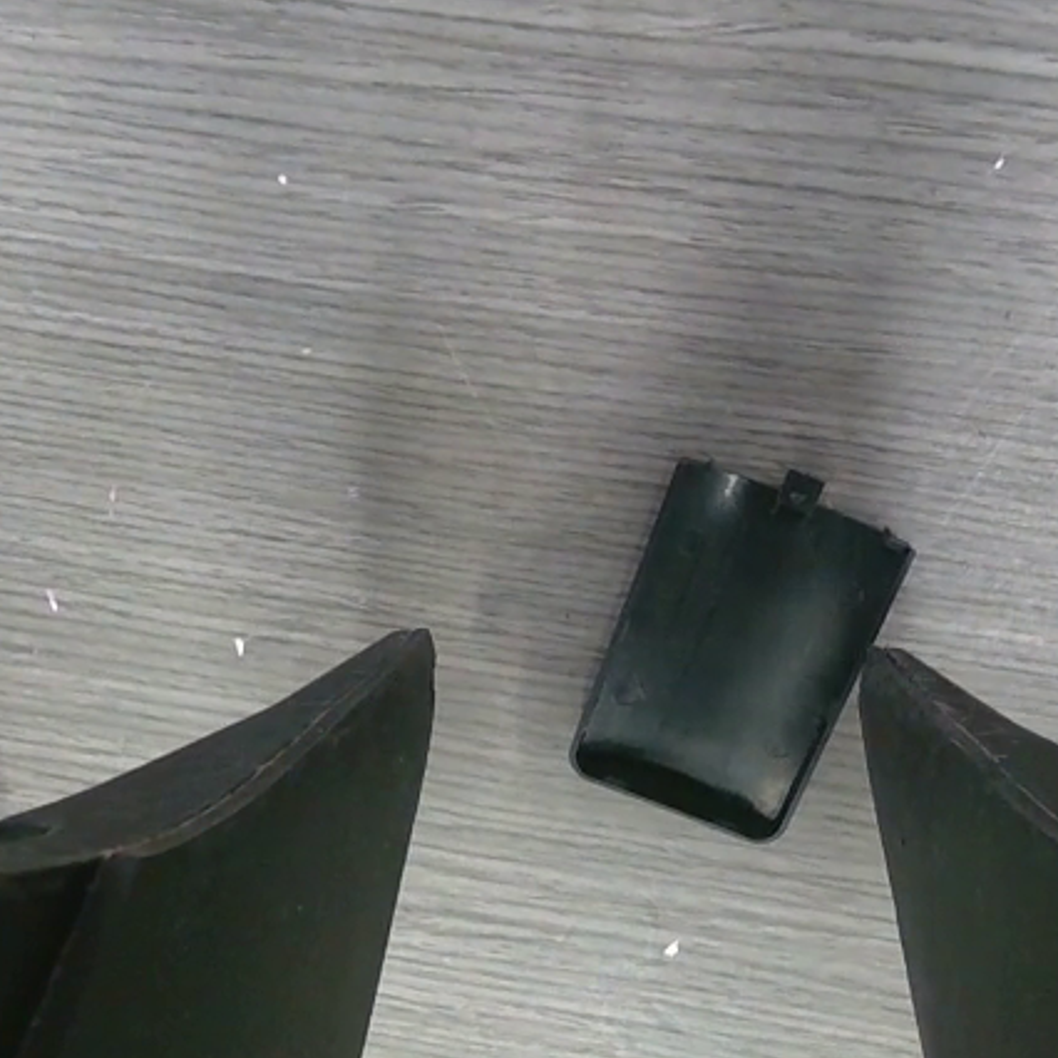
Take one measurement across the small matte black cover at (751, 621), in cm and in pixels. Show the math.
True size: about 6.1 cm
Opposite edges: (679, 810), (806, 478)
Apparent size = sqrt((806 - 679)^2 + (810 - 478)^2) = 355 px
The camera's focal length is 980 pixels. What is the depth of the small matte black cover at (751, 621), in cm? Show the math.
Depth = focal length * true size / apparent size = 980 * 6.1 / 355 = 16.8 cm
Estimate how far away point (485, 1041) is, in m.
0.19
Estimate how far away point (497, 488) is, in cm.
15.7
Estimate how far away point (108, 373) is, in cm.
15.8
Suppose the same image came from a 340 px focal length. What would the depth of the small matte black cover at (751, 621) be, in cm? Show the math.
Depth = focal length * true size / apparent size = 340 * 6.1 / 355 = 5.8 cm
